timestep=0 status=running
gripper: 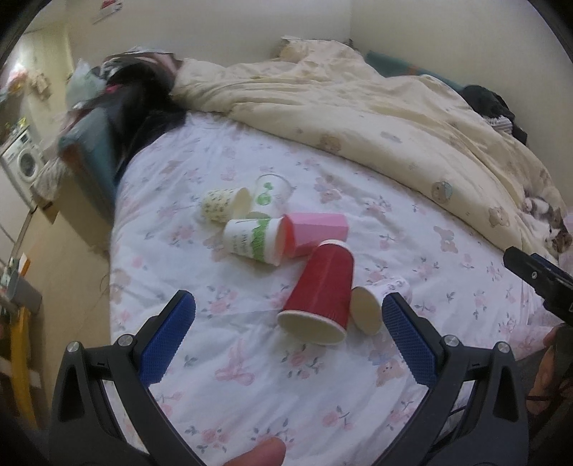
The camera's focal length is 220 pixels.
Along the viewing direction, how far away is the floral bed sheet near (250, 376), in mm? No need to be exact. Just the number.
231
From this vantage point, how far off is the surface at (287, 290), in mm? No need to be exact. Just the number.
313
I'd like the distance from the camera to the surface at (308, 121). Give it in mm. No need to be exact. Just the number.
516
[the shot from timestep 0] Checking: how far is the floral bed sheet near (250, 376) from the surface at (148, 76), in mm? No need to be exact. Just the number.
1160
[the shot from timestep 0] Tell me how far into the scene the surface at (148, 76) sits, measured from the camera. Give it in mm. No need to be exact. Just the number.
674
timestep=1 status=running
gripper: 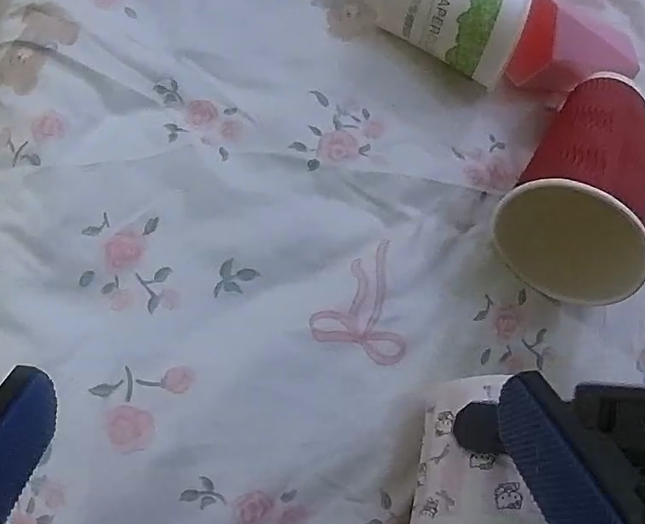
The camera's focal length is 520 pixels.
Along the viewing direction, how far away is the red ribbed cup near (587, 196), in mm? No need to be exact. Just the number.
213
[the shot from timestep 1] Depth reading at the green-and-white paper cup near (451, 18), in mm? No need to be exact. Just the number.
267
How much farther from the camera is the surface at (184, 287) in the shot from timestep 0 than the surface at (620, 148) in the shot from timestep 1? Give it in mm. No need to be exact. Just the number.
73
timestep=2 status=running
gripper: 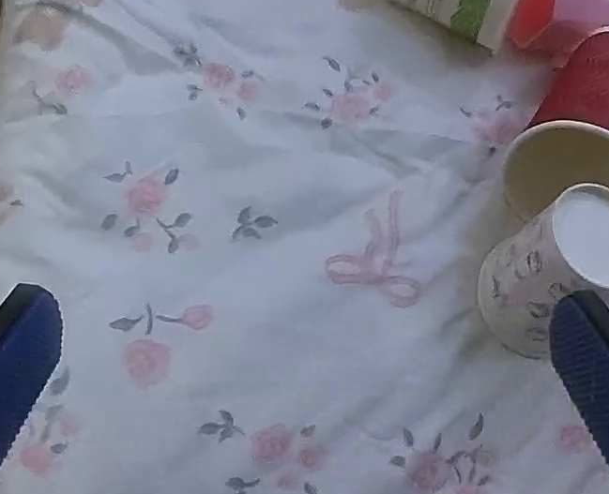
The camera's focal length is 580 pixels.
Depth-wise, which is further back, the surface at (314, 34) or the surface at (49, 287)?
surface at (314, 34)
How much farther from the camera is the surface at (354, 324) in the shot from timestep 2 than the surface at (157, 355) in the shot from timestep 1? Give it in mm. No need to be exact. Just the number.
49
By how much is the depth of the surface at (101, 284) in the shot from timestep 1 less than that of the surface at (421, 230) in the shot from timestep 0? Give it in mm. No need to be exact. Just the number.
148
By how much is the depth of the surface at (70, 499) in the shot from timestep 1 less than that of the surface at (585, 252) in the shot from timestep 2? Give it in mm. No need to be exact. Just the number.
48
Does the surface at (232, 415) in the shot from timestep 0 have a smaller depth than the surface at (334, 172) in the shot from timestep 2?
Yes
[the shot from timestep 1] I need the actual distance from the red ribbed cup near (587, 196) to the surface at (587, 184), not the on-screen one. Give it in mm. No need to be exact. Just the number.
6
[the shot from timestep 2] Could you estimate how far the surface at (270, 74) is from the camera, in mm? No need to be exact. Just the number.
320
